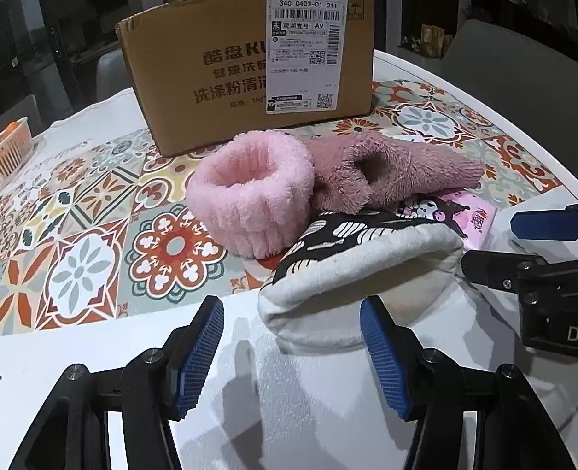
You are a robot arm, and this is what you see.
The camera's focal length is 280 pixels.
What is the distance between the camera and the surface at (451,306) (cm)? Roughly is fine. 14cm
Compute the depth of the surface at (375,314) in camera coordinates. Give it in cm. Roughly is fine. 10cm
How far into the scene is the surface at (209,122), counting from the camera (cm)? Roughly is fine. 25cm
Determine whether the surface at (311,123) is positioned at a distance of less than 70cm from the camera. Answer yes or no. Yes
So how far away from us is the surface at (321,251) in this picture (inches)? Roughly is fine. 5in
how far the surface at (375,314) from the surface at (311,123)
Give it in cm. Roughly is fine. 23cm
